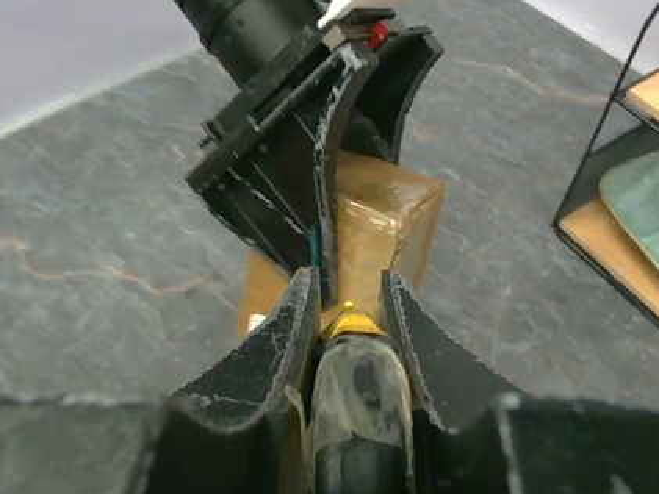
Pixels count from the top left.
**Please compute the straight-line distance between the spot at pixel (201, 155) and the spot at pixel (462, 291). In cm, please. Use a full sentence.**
Between the spot at pixel (201, 155) and the spot at pixel (462, 291), the distance is 28.7 centimetres.

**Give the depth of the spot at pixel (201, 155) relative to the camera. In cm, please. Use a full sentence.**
In this image, the depth of the spot at pixel (201, 155) is roughly 60.8 centimetres.

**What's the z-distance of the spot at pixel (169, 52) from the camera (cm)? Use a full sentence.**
From where the picture was taken, the spot at pixel (169, 52) is about 70.7 centimetres away.

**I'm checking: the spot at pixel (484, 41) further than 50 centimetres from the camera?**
Yes.

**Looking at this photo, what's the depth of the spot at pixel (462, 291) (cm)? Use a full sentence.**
The spot at pixel (462, 291) appears at a camera distance of 51.1 centimetres.

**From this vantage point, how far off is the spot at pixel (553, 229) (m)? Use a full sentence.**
The range from the camera to the spot at pixel (553, 229) is 0.544 metres.

